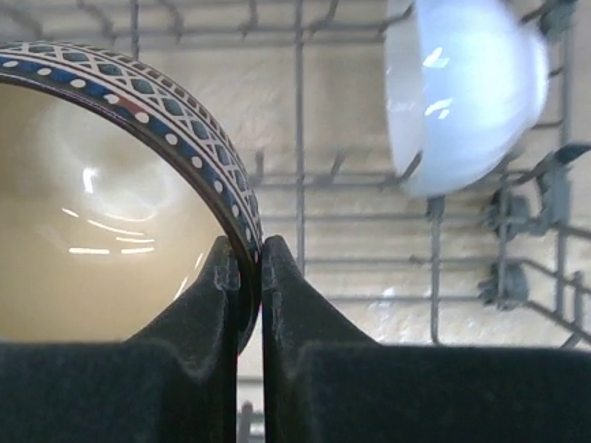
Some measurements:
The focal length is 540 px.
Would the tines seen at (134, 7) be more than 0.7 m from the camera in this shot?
No.
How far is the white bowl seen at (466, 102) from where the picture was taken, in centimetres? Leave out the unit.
26.3
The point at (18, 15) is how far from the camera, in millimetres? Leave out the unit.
368
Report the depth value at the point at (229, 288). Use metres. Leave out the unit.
0.105
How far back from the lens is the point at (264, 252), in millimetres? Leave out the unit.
130
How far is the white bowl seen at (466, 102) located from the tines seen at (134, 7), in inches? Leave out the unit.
9.6
